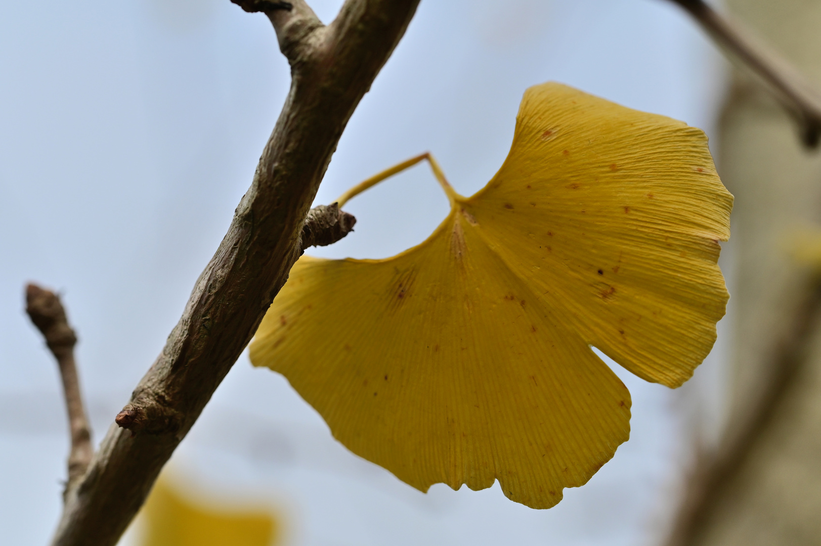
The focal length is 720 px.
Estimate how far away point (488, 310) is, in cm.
9.0
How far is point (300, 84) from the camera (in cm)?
7.2
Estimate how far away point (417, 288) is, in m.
0.09
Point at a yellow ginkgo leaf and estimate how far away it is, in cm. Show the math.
Location: (520, 306)
Edges: (333, 431), (717, 178)
Span in the image = √((717 − 333)² + (431 − 178)²) = 460 px
Actual span ≈ 5.6 cm
Depth = focal length × actual span / span in the image = 720 × 5.6 / 460 = 8.8 cm
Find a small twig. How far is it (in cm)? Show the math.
Location: (68, 371)
Edges: (37, 285), (84, 471)
Span in the image = √((84 − 37)² + (471 − 285)²) = 192 px
Actual span ≈ 3.1 cm
Depth = focal length × actual span / span in the image = 720 × 3.1 / 192 = 11.6 cm
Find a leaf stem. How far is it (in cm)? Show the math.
Location: (398, 170)
Edges: (339, 196), (444, 173)
Span in the image = √((444 − 339)² + (196 − 173)²) = 107 px
Actual span ≈ 1.4 cm
Depth = focal length × actual span / span in the image = 720 × 1.4 / 107 = 9.4 cm
